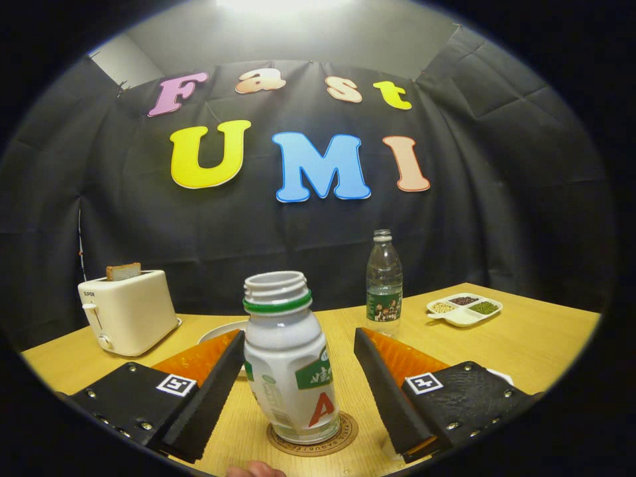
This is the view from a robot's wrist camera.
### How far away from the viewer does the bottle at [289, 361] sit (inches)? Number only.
3.9

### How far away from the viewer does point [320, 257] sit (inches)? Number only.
27.3

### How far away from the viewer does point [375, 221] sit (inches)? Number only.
29.3

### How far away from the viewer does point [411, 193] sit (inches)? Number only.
30.9

